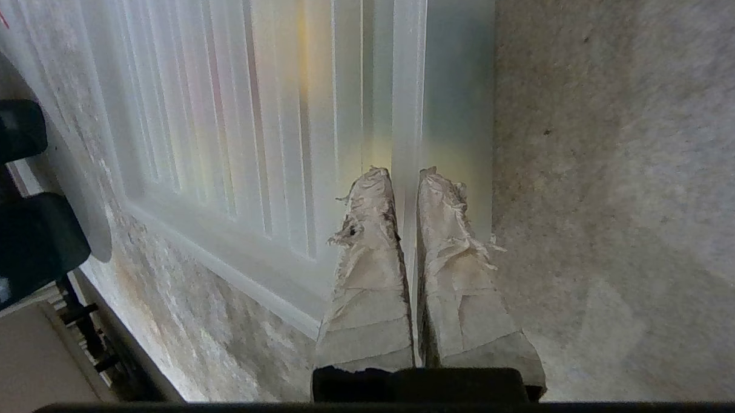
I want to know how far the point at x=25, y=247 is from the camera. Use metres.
approx. 0.929 m
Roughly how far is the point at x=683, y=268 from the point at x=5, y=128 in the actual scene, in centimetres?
approx. 112.3 cm
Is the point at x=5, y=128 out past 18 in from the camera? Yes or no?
yes
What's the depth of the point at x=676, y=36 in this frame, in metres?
approx. 0.137 m
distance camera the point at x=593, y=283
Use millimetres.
approx. 189 mm
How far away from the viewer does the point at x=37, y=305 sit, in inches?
approx. 46.8 in
